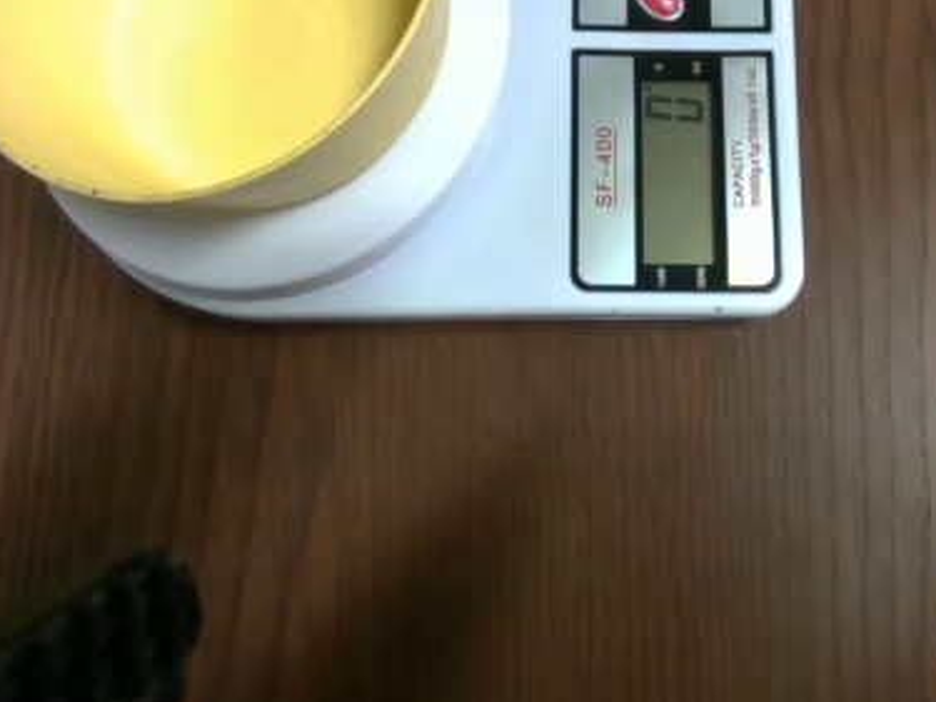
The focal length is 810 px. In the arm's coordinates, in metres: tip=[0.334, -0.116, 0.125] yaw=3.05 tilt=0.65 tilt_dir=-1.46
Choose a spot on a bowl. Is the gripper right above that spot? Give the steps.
Bowl: pixel (183, 21)
Where the gripper would land: (645, 515)
Error right in the image ≈ -0.119 m
Error up in the image ≈ 0.131 m
Image right, in the arm's axes = (cos(yaw), sin(yaw)) = (cos(3.05), sin(3.05)) = (-0.996, 0.091)
Image up, in the arm's axes = (-sin(yaw), cos(yaw)) = (-0.091, -0.996)
Move = error right × image right + error up × image up = -0.119 × (-0.996, 0.091) + 0.131 × (-0.091, -0.996) = (0.107, -0.141) m
Goal = tip + move = (0.334, -0.116) + (0.107, -0.141) = (0.441, -0.257) m
Distance to move = √(0.107² + (-0.141)²) = 0.177 m
Lined up (within 0.02 m)? 0.177 ≥ 0.02, so no
